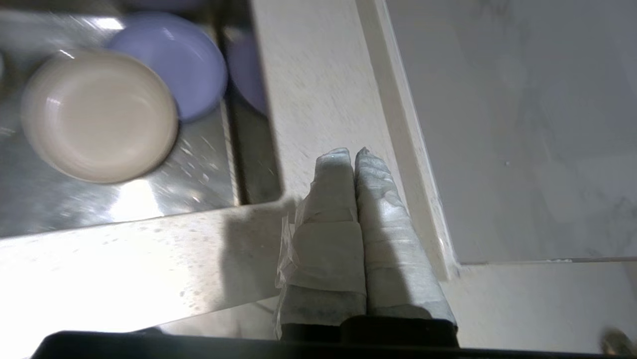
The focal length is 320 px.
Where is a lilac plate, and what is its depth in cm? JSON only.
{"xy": [160, 39], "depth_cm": 59.2}
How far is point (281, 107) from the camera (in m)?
0.423
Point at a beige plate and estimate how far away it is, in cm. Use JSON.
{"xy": [100, 112], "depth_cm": 51.0}
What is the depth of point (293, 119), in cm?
42.4
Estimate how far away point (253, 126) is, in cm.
52.3
